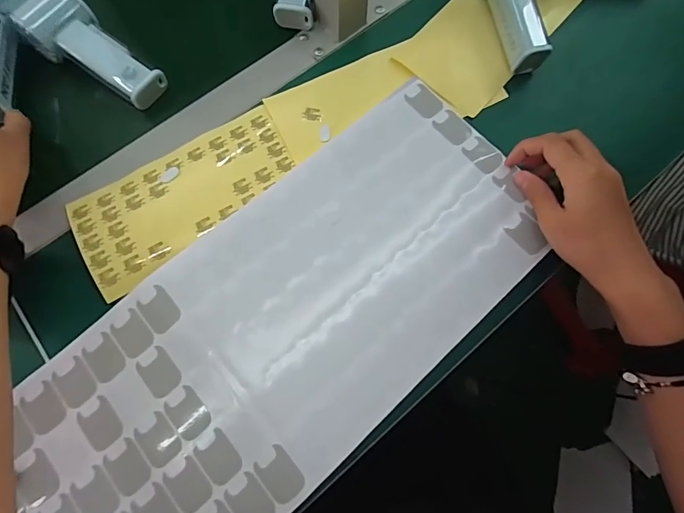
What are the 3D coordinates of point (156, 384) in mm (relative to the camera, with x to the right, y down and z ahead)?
(-138, 93, 326)

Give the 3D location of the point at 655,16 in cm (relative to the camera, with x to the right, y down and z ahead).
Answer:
(33.8, -26.0, 43.8)

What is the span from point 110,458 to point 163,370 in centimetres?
6.7

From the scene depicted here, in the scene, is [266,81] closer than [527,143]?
No

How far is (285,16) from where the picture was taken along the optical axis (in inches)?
16.14

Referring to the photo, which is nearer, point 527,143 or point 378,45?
point 527,143

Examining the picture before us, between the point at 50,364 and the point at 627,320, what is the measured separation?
42.7 centimetres

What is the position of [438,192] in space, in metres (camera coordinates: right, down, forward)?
(0.083, -0.057, 0.365)

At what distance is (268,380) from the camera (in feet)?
1.075

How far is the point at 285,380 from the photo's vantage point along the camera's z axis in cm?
32.9

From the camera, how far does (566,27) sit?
16.60 inches

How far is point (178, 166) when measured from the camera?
0.381m

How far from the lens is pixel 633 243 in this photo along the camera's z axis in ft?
0.999

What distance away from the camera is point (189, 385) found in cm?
32.3

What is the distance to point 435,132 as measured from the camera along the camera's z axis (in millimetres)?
378

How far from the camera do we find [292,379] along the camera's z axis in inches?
12.98

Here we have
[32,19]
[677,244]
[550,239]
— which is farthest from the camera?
[677,244]

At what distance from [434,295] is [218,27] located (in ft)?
1.983

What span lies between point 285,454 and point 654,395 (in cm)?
25.9

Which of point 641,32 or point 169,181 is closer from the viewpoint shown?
point 169,181

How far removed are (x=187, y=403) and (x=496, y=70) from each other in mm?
406

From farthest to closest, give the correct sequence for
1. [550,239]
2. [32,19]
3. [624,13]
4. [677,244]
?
[677,244] → [624,13] → [32,19] → [550,239]

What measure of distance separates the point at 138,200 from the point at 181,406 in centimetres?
17.7
